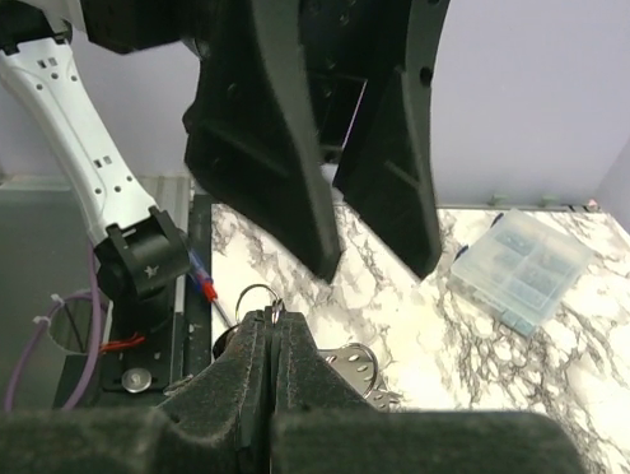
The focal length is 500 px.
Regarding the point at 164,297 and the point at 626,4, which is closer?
the point at 164,297

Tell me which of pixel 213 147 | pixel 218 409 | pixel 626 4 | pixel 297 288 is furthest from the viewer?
pixel 626 4

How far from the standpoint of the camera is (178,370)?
0.539 metres

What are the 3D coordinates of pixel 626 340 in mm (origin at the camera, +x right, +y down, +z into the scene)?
(418, 139, 670)

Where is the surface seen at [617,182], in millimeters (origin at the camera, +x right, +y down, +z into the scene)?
(544, -97, 910)

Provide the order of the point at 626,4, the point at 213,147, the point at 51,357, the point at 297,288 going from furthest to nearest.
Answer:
1. the point at 626,4
2. the point at 297,288
3. the point at 51,357
4. the point at 213,147

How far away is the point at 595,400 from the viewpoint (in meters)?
0.586

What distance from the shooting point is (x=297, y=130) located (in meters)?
0.168

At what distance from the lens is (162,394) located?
0.512 metres

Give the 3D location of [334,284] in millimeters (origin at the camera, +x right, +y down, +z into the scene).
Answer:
(25, 65, 671)

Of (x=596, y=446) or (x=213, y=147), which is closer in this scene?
(x=213, y=147)

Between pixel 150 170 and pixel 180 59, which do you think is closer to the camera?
pixel 180 59

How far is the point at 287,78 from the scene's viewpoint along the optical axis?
0.558ft

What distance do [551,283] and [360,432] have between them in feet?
2.384

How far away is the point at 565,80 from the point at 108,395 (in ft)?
2.566

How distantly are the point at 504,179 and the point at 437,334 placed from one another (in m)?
0.398

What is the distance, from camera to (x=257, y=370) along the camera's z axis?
95mm

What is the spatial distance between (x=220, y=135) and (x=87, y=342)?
445 millimetres

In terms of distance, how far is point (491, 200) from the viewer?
925 millimetres

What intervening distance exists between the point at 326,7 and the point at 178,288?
0.486m

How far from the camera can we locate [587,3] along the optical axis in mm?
716

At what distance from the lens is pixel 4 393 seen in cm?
48.4

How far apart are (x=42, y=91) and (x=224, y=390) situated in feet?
1.540
